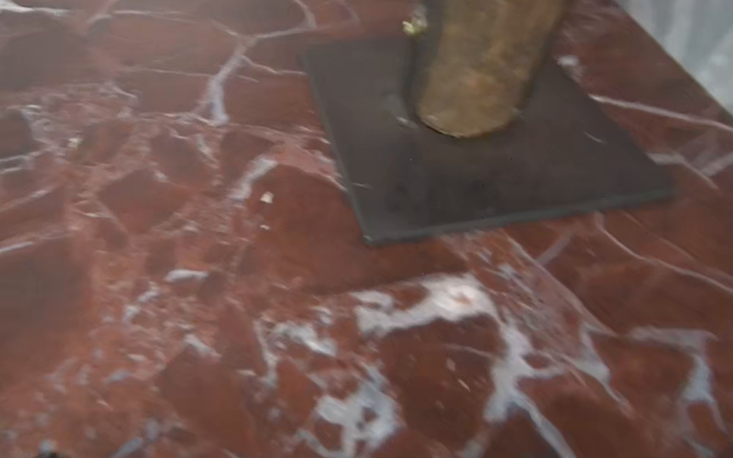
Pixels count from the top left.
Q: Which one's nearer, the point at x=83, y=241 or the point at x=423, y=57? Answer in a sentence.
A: The nearer one is the point at x=83, y=241.
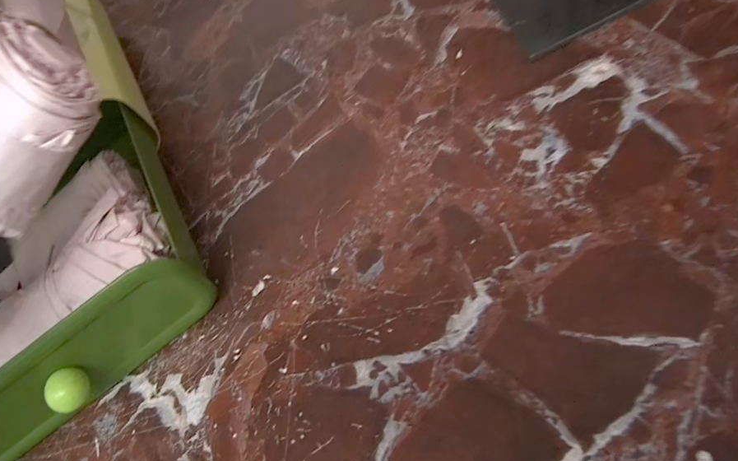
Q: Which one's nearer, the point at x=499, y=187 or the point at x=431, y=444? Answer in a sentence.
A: The nearer one is the point at x=431, y=444.
